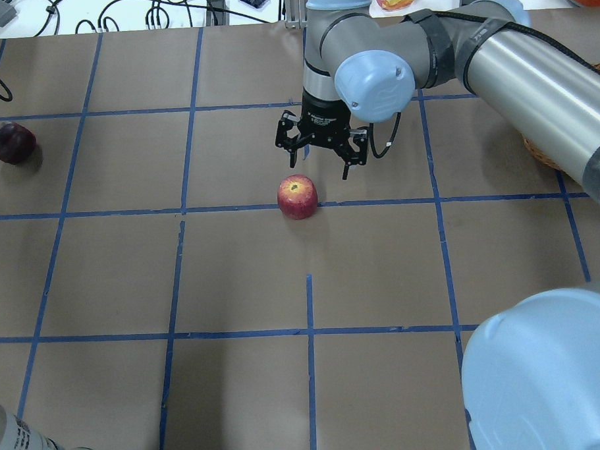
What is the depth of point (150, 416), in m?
0.74
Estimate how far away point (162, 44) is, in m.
1.08
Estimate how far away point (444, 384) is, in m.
0.74
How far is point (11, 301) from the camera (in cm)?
83.6
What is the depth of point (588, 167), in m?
0.35
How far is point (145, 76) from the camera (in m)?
1.04
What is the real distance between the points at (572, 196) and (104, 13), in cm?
118.7
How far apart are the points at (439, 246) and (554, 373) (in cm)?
64.9
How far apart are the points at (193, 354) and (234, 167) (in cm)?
36.8
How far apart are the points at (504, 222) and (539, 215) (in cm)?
6.7
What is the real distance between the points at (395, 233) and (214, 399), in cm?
42.5
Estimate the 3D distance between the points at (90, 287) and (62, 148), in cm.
32.6
